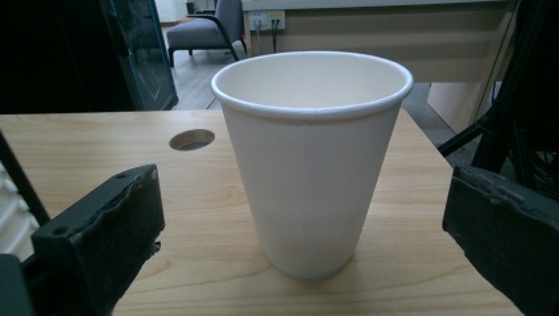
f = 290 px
is the white paper cup thinner than 14 cm across
Answer:
yep
Can u tell how long the white paper cup is
Answer:
11.2 cm
